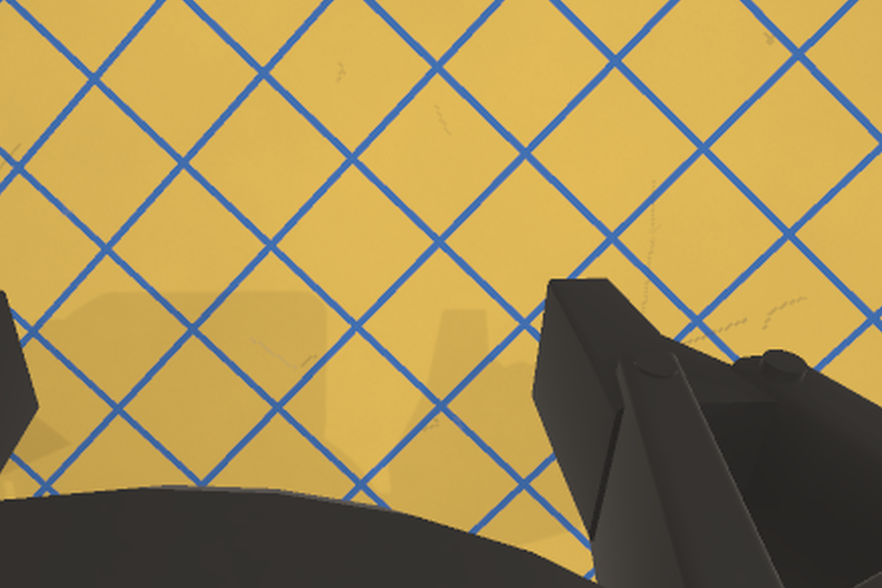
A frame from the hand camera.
**Question:** So is the spot at pixel <757, 158> left of the fingers, or right of them?
**Answer:** Right.

**Question:** how far in front of the tool tip is the spot at pixel <757, 158>, along the approach
**Answer:** 5.4 cm or so.

**Question:** How much do I need to move up or down, in my own frame, to center the gripper on the spot at pixel <757, 158>?
**Answer:** Jog 1.1 cm up.

